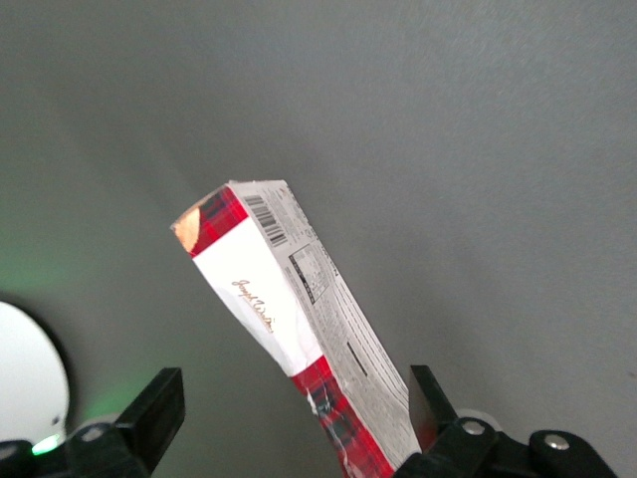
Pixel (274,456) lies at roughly 12 inches from the camera.
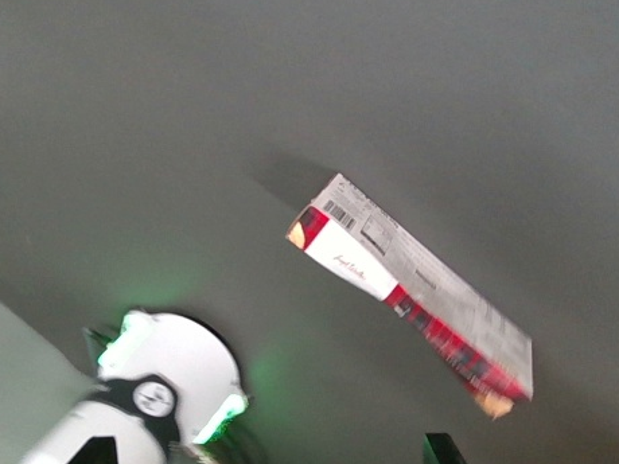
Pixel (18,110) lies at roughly 23 inches from the camera.
